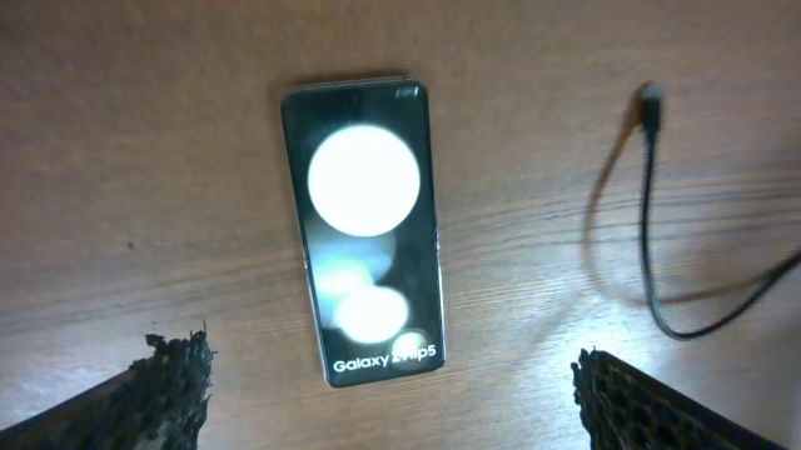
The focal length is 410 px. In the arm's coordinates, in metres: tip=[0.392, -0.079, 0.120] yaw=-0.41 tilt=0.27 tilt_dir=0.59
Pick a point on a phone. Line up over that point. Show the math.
Phone: at (357, 138)
Going straight down, the gripper lands at: (364, 237)
Error right in the picture ≈ -0.004 m
Error up in the picture ≈ 0.051 m
Picture right, in the arm's axes = (cos(yaw), sin(yaw)) = (cos(-0.41), sin(-0.41)) = (0.917, -0.399)
Picture up, in the arm's axes = (-sin(yaw), cos(yaw)) = (0.399, 0.917)
Move = error right · picture right + error up · picture up = -0.004 · (0.917, -0.399) + 0.051 · (0.399, 0.917) = (0.017, 0.048) m
Target = tip + move = (0.392, -0.079) + (0.017, 0.048) = (0.409, -0.031) m
Length of the move = √(0.017² + 0.048²) = 0.051 m
Already lined up (within 0.02 m)? 0.051 ≥ 0.02, so no
